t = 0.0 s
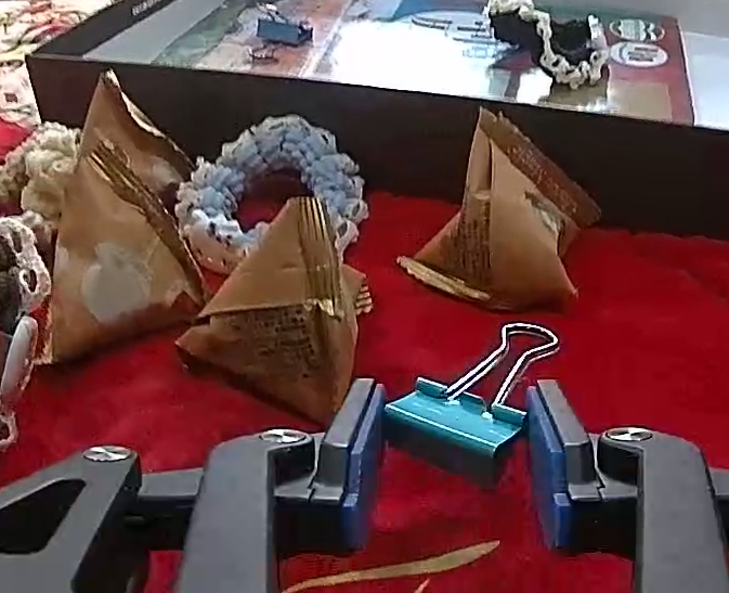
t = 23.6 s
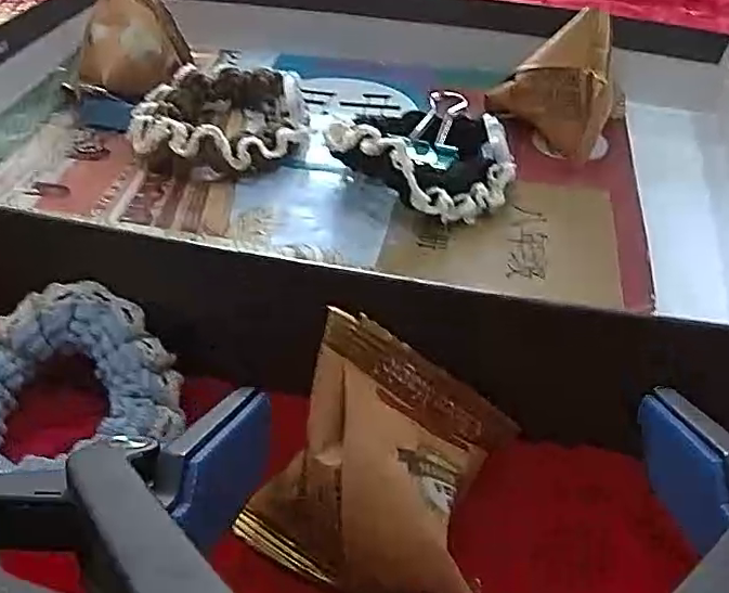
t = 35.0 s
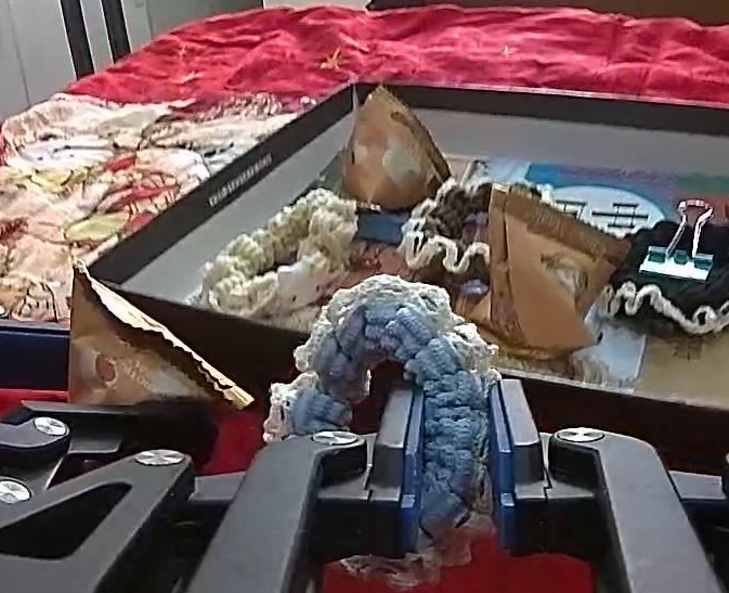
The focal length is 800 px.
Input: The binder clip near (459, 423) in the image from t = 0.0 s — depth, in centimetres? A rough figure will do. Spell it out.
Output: fourteen centimetres
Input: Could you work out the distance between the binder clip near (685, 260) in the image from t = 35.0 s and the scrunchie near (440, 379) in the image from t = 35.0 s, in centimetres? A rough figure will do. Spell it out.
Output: nineteen centimetres
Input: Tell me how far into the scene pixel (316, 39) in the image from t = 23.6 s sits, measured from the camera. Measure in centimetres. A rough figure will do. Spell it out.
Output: thirty-seven centimetres
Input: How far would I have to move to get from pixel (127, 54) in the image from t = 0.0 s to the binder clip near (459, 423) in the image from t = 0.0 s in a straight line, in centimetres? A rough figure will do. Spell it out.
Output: thirty-two centimetres
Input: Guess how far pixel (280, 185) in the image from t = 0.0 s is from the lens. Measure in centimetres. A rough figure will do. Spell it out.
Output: twenty-nine centimetres
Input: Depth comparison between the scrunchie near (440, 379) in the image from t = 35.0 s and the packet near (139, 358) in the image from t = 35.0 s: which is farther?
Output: the packet
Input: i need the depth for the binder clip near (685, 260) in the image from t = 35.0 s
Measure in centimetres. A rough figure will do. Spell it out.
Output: twenty-nine centimetres
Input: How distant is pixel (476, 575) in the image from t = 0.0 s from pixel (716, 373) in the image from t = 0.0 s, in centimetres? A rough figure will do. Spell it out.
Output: nine centimetres
